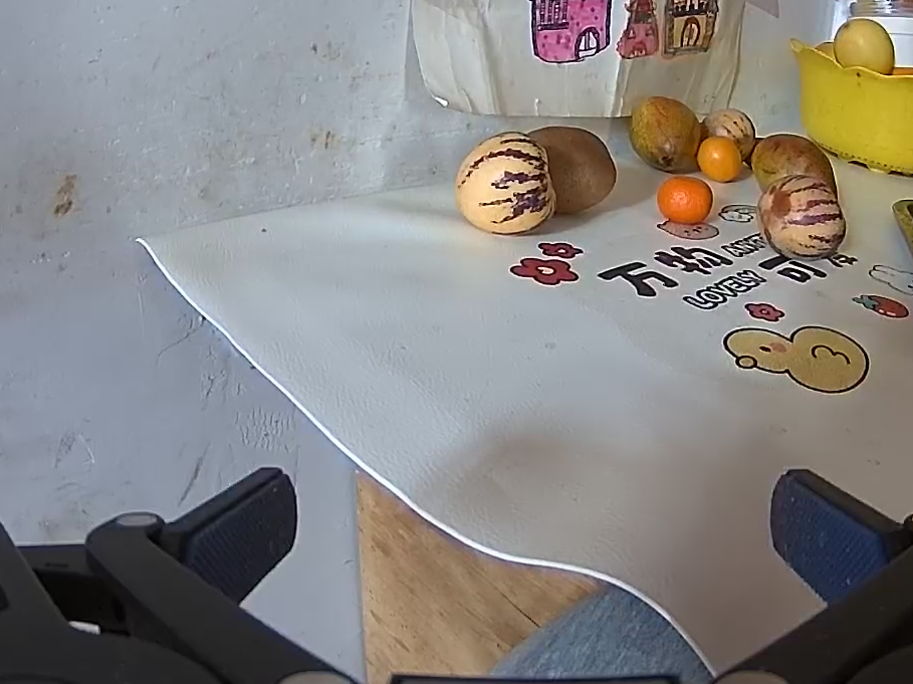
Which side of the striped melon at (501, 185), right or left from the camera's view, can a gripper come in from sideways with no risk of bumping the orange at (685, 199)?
Left

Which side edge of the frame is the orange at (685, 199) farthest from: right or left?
Left

